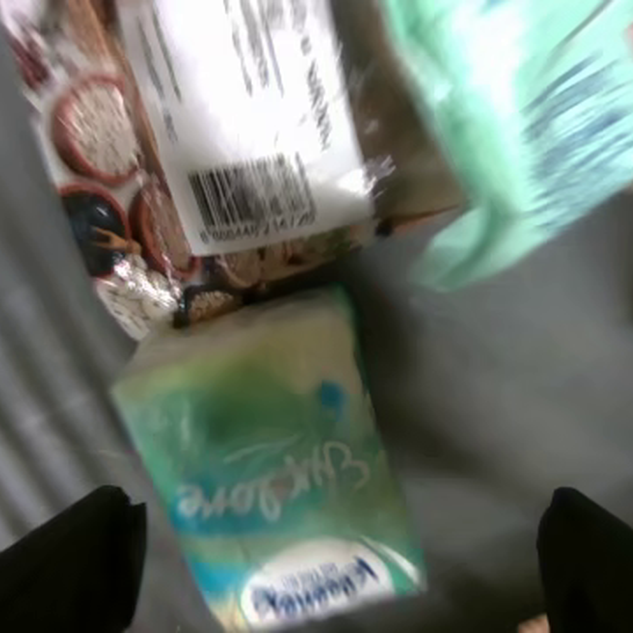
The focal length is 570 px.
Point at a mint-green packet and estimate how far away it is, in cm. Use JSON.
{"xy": [241, 396], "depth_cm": 11.0}
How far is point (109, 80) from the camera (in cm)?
11.4
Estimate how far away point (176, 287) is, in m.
0.13
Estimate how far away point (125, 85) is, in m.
0.11
